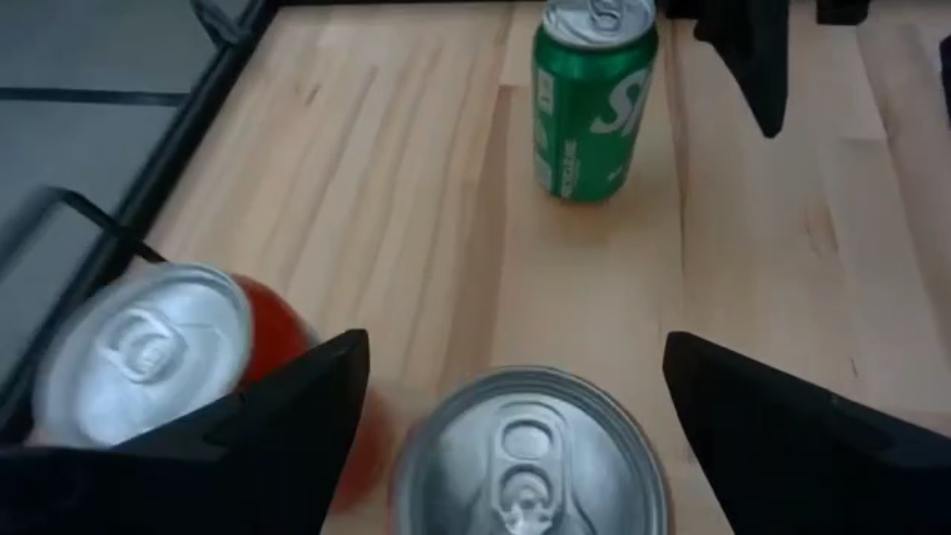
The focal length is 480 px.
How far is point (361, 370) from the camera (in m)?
0.10
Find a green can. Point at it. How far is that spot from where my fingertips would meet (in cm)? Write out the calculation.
Where the fingertips would meet: at (523, 356), depth: about 11.0 cm
Green can: at (596, 36), depth: about 23.3 cm
Ahead = object depth - fingertip depth = 23.3 - 11.0 = 12.3 cm
Right of the fingertips: about 4.7 cm
Down from the fingertips: about -13.4 cm
Distance = sqrt(ahead^2 + right^2 + down^2) = sqrt(12.3^2 + 4.7^2 + (-13.4)^2) = 18.8 cm
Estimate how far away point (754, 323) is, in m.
0.28
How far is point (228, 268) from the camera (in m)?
0.34
